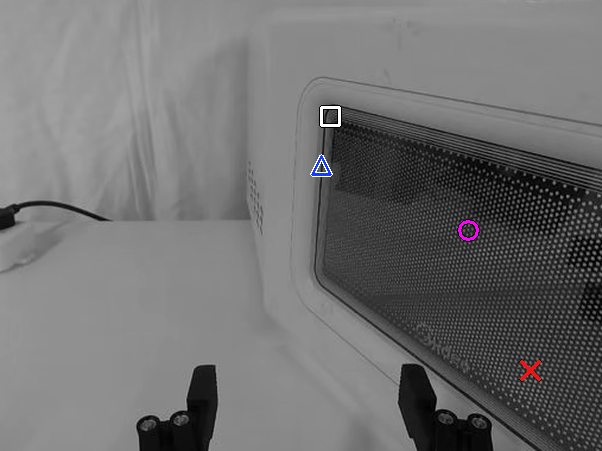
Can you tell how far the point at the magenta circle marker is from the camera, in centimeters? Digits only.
21.2

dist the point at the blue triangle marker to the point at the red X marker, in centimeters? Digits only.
16.1

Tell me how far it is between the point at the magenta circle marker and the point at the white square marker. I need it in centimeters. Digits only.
11.1

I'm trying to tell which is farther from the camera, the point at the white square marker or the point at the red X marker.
point at the white square marker

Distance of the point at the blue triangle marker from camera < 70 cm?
yes

